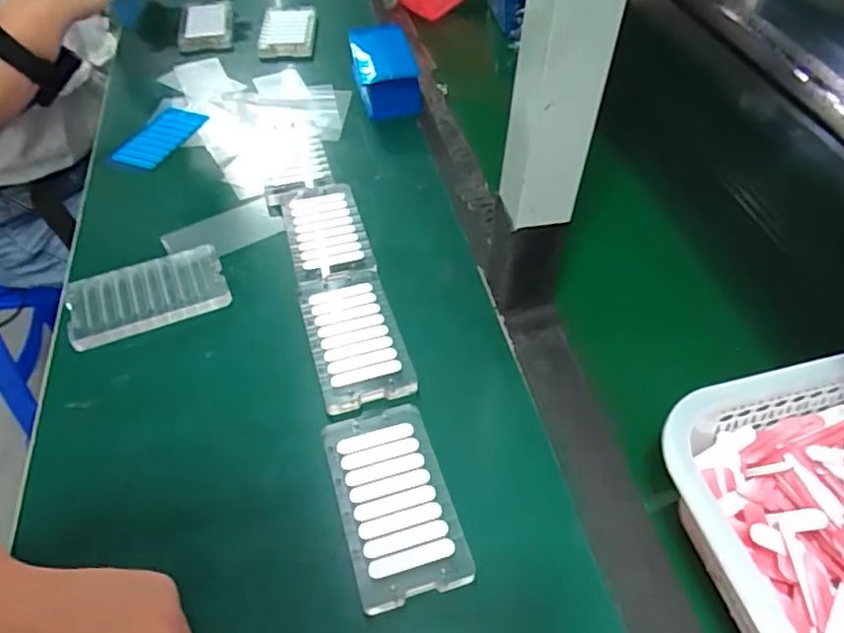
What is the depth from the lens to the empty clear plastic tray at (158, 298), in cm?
50.7
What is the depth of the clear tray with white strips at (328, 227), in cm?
55.7
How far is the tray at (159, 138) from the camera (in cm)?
66.8
